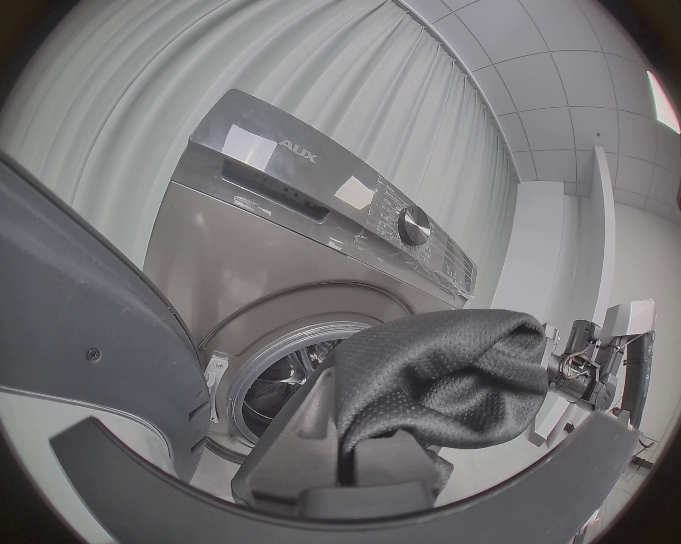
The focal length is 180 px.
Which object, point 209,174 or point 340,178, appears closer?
point 209,174

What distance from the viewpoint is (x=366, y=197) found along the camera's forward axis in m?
0.22

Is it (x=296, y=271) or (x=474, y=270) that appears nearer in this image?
(x=296, y=271)

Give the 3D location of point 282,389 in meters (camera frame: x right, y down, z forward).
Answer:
(-0.147, 0.306, 0.411)

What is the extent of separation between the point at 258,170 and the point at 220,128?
63 millimetres

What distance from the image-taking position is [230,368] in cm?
20.3

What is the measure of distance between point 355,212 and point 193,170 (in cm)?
18.0

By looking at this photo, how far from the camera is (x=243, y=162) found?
5.78 inches

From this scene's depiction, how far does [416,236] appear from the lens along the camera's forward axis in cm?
25.0

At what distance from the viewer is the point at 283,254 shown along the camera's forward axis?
0.639 ft

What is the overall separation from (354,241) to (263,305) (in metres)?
0.13

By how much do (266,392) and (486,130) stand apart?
2.70 m

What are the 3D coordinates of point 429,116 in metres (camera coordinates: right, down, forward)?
(0.594, -1.032, 0.925)

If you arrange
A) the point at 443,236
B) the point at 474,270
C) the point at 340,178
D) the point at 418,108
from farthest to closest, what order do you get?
the point at 418,108
the point at 474,270
the point at 443,236
the point at 340,178

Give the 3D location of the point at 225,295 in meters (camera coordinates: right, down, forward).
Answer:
(-0.123, 0.027, 0.178)

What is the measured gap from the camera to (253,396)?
406 millimetres

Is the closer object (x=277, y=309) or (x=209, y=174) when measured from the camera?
(x=209, y=174)

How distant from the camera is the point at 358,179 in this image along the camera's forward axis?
212mm

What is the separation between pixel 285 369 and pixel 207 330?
1.613 feet

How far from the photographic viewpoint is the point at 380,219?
0.23m

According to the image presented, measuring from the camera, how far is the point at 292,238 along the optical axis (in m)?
0.20

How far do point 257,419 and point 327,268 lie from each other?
352 mm

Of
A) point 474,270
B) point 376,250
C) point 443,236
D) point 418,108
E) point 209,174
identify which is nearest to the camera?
point 209,174
